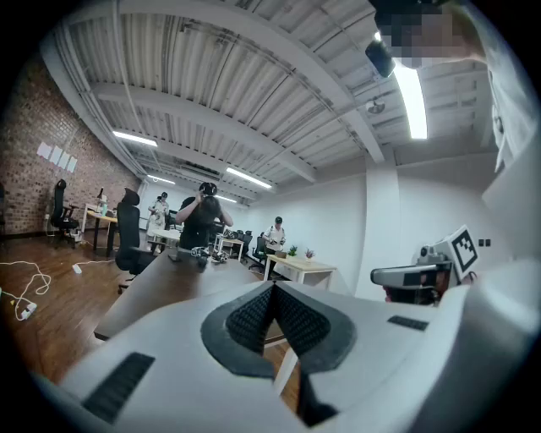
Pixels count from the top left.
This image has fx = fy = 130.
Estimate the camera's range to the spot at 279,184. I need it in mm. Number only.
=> 4395
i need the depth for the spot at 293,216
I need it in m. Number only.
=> 3.578
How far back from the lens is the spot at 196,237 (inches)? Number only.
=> 48.3
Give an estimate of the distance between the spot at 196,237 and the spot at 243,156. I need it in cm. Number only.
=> 262.9
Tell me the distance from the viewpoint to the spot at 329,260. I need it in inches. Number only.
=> 96.0
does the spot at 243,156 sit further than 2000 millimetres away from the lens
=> yes
